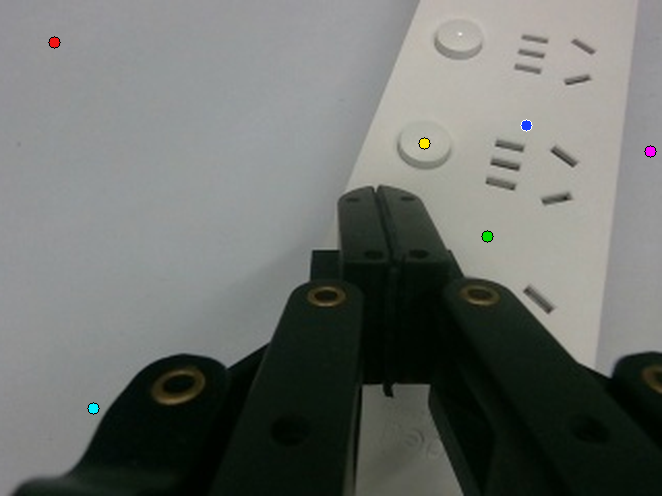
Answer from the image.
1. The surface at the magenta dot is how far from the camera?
0.154 metres
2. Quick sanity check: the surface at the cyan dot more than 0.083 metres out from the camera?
yep
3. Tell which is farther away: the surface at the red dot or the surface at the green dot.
the surface at the red dot
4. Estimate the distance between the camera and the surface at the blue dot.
0.129 metres
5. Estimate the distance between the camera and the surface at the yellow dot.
0.129 metres
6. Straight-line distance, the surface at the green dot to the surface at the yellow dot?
0.033 metres
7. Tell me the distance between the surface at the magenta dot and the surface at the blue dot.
0.061 metres
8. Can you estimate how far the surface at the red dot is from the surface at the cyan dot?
0.175 metres
